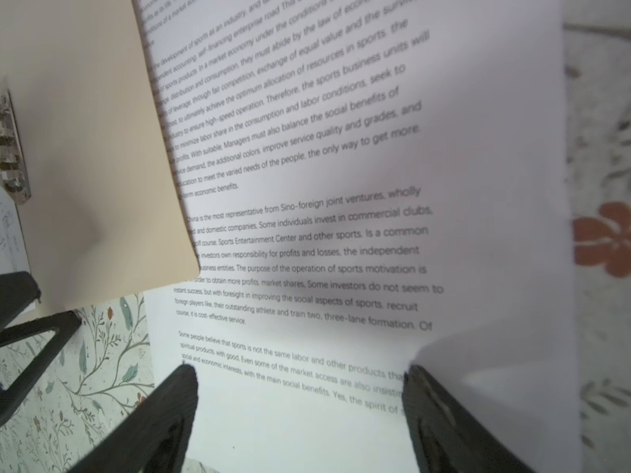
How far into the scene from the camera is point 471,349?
0.090 m

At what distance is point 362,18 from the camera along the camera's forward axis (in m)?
0.093

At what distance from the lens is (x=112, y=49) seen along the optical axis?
155 mm

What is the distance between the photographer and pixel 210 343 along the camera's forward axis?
0.147 meters

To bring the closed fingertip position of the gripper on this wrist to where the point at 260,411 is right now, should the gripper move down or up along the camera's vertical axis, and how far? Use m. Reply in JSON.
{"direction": "down", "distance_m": 0.035}

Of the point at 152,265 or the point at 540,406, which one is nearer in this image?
the point at 540,406

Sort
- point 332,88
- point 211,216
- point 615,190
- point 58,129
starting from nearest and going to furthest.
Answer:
point 615,190 → point 332,88 → point 211,216 → point 58,129

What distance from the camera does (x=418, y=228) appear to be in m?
0.093

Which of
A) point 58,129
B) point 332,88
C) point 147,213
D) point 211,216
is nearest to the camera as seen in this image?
point 332,88

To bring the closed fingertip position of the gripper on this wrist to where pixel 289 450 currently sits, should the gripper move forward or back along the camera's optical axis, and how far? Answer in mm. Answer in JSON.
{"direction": "forward", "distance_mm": 35}

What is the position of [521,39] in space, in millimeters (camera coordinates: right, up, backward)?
(57, 52, -76)

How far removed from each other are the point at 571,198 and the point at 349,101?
0.235ft

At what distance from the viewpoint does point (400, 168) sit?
0.306 ft

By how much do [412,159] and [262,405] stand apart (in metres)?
0.128

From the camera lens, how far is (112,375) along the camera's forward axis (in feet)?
0.663

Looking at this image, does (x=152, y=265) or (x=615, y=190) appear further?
(x=152, y=265)

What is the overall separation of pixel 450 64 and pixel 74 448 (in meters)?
0.411

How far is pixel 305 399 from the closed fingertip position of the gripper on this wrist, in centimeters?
3.4

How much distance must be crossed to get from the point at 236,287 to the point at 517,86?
0.424 feet

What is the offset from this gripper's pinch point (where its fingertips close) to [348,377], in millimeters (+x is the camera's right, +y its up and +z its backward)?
(19, -6, -16)

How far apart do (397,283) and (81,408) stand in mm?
312

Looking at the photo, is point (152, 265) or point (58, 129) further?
point (58, 129)

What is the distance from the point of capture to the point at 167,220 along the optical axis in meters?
0.150

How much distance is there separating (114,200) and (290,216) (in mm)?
138

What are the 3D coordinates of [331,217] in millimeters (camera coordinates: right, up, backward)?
(6, 7, -106)

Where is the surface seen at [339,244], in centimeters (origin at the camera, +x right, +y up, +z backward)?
(0.9, -0.3, -10.6)

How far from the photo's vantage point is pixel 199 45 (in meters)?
0.126
